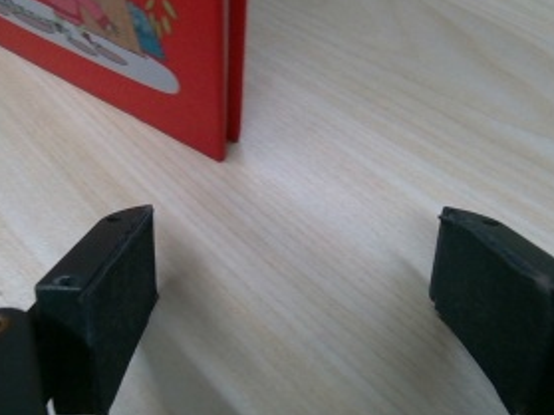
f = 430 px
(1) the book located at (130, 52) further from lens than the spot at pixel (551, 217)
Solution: No.
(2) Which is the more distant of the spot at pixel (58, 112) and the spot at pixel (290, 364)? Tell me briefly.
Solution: The spot at pixel (58, 112), I'd say.
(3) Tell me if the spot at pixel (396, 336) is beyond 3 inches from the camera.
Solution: Yes.
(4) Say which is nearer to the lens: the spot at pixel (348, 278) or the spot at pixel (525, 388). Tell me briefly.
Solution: Pretty sure it's the spot at pixel (525, 388).
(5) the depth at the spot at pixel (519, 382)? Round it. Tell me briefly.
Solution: Estimated at 3 inches.
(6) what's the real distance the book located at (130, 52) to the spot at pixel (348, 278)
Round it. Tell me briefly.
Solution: Estimated: 3 inches.
